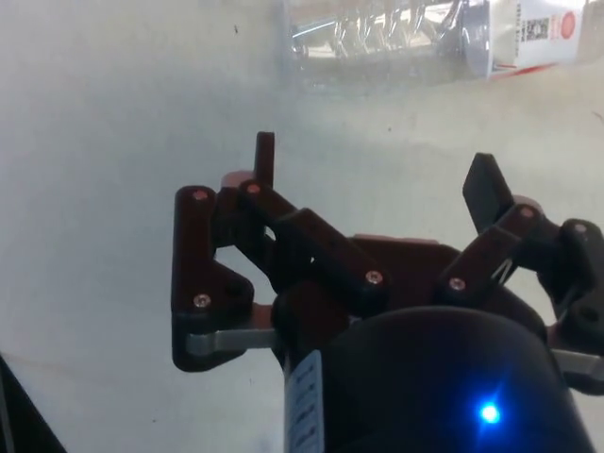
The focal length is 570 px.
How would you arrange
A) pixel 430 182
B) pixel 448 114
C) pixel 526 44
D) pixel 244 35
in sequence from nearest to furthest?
pixel 526 44
pixel 244 35
pixel 448 114
pixel 430 182

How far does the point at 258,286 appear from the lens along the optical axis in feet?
1.673

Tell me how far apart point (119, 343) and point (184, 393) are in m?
0.096

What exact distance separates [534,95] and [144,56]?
0.260 meters

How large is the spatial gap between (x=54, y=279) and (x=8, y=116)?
0.157 meters

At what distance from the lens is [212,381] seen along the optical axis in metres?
0.593

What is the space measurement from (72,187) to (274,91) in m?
0.172

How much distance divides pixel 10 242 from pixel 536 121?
1.357ft

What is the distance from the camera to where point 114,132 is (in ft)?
1.327

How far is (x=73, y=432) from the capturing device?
0.647 metres

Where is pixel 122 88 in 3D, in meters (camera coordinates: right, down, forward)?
(-0.120, -0.098, 0.383)

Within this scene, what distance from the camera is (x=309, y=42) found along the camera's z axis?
0.366 m

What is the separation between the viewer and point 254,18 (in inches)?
13.98

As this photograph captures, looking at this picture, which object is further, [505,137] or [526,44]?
[505,137]

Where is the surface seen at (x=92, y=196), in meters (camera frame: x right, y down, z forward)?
(-0.162, -0.030, 0.440)

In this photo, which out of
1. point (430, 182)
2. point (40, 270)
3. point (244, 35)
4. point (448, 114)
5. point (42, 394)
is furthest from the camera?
point (42, 394)

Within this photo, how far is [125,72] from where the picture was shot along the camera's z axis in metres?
0.375

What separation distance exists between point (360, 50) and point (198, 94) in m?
0.111

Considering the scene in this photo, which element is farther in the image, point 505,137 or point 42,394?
point 42,394

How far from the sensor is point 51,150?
1.354 ft

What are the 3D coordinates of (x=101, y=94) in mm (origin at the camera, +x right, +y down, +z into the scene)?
(-135, -94, 385)

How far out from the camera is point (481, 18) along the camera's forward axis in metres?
0.306

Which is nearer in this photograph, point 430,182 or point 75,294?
point 430,182
